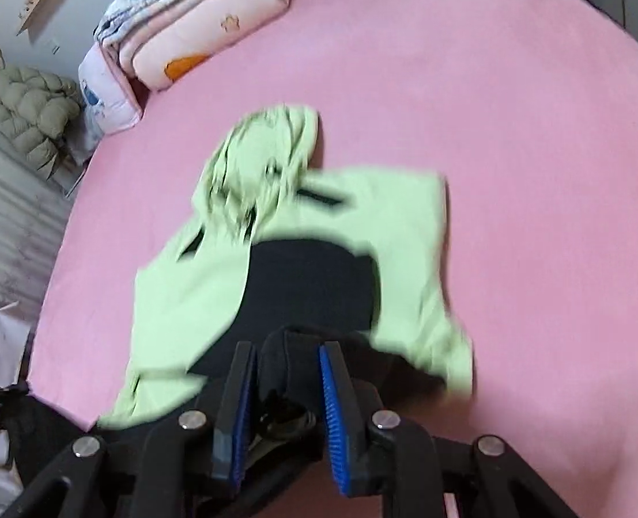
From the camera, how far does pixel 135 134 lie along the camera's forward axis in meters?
1.108

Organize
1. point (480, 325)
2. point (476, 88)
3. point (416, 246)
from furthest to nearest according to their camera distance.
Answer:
point (476, 88) > point (416, 246) > point (480, 325)

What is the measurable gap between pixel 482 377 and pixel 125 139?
135.4 centimetres

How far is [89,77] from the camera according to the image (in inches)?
40.83

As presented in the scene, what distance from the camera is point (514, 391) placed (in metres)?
0.271

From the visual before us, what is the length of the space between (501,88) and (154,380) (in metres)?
0.695

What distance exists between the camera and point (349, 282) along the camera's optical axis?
1.336ft

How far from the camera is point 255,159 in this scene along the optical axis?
22.34 inches

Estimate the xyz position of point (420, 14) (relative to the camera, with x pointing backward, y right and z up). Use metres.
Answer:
(-0.616, 0.236, 0.534)

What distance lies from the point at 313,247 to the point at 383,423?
0.379m

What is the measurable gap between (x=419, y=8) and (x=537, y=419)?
802mm

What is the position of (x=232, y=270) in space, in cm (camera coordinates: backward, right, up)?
(-51.8, -12.9, -1.7)

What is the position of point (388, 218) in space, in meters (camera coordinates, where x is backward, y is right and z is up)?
(-0.420, 0.084, 0.049)

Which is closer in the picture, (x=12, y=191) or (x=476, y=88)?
(x=476, y=88)

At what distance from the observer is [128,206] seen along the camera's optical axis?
0.850m

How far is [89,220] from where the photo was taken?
3.202 feet

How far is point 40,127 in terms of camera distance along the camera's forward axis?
1.296 meters

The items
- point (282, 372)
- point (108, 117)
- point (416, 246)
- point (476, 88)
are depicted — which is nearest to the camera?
point (282, 372)

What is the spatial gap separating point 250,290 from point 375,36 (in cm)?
59.9

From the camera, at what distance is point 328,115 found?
592mm

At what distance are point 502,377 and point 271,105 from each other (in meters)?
0.673

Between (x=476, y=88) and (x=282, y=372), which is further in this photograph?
(x=476, y=88)

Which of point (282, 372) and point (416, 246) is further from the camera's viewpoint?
point (416, 246)
